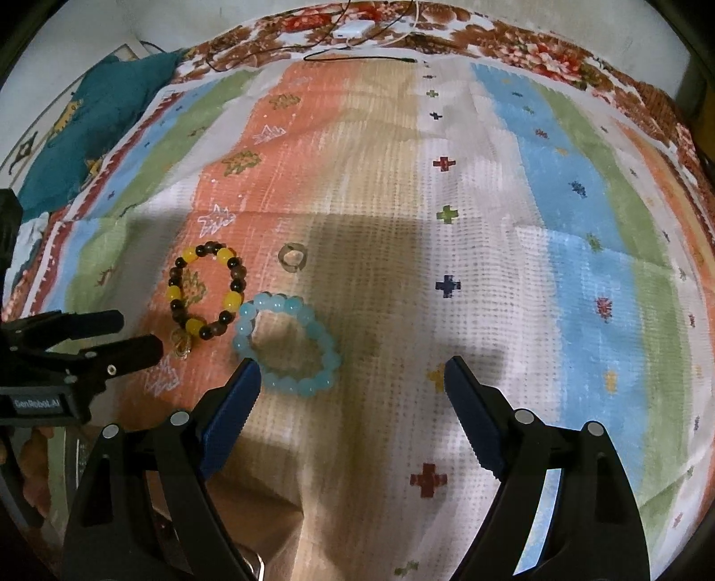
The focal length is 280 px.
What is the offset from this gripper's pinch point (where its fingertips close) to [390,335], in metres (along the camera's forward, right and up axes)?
(0.028, 0.019, 0.012)

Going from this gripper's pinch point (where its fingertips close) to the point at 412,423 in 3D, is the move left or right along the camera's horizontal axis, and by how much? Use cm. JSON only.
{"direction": "right", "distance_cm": 2.9}

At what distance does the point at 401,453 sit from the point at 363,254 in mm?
125

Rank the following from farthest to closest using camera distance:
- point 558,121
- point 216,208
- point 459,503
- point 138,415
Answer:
1. point 558,121
2. point 216,208
3. point 138,415
4. point 459,503

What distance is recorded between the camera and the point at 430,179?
20.5 cm

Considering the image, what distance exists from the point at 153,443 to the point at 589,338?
24.0 cm

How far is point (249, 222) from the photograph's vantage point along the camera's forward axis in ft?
0.678

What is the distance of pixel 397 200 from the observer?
20.0 centimetres

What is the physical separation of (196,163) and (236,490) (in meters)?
0.320

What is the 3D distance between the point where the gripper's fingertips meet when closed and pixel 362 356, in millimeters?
25

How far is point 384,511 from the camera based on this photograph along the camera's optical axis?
11.2 cm

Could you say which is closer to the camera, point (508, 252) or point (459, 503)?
point (459, 503)

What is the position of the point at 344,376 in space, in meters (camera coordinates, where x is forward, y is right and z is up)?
(0.150, -0.007, -0.047)

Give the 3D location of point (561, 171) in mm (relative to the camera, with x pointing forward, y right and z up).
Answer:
(198, 205, 121)

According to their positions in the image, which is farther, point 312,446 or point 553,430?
point 312,446

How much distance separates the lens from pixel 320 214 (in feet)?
0.663

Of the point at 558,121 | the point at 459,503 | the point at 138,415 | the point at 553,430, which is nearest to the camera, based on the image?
the point at 553,430

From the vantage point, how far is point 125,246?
8.45 inches

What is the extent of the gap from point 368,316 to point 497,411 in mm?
100

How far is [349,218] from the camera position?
19.7 cm

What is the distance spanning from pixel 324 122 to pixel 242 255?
0.179 metres

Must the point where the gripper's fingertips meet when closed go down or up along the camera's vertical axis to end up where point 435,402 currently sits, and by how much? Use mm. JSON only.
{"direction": "down", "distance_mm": 23}

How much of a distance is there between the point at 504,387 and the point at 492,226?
0.368 ft

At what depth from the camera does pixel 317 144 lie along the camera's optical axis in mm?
236

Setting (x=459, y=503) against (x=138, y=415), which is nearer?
(x=459, y=503)

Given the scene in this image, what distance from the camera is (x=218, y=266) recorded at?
0.192 meters

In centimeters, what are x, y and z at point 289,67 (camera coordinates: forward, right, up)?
(34.7, -11.5, 39.1)
